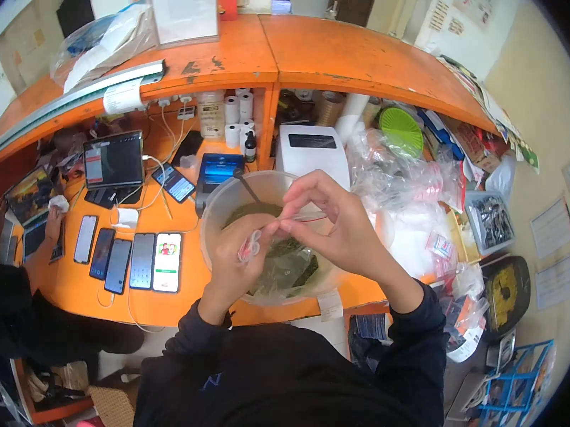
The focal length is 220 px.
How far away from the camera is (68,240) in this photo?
0.47m

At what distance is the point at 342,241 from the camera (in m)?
0.20

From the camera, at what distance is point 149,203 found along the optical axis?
1.919ft

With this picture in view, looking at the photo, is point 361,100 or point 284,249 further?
point 361,100

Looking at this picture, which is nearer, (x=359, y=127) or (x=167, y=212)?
(x=167, y=212)

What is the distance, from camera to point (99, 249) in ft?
1.60

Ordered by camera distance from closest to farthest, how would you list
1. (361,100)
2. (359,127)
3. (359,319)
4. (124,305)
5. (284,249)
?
(284,249) → (124,305) → (361,100) → (359,127) → (359,319)

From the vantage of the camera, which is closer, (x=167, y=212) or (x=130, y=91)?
(x=130, y=91)

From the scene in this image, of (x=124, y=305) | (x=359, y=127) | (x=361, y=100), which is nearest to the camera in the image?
(x=124, y=305)

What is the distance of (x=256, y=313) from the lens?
0.49 m

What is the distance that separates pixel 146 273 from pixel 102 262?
0.17 meters

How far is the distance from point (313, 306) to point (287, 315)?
0.228 ft

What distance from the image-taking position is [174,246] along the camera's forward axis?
0.54 m

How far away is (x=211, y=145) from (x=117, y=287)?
21.52 inches

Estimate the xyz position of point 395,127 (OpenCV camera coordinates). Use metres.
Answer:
(0.475, -0.360, 0.798)

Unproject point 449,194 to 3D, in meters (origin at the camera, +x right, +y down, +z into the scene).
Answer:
(0.601, -0.068, 0.631)

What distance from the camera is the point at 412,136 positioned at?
818 millimetres

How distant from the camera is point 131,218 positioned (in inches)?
21.62

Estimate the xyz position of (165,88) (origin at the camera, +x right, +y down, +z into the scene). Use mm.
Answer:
(-200, -215, 291)

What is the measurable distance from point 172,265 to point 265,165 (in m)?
0.37

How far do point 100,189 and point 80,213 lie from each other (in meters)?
0.13

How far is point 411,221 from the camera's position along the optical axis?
62.8 centimetres

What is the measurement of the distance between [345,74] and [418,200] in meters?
0.53
